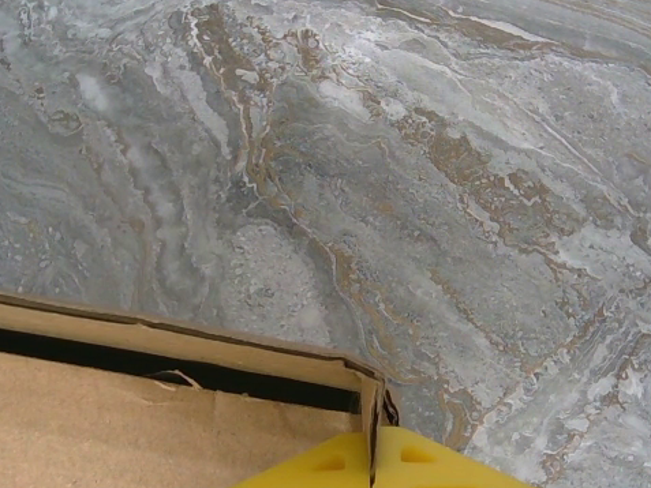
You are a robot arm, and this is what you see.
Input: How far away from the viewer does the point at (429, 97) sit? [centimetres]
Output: Roughly 32.3 cm
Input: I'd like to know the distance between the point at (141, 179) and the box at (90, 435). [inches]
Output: Roughly 6.4 in
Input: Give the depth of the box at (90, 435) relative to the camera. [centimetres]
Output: Roughly 20.3 cm
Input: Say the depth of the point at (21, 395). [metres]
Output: Roughly 0.208 m
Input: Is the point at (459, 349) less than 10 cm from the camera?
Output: No
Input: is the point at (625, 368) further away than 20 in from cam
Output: No
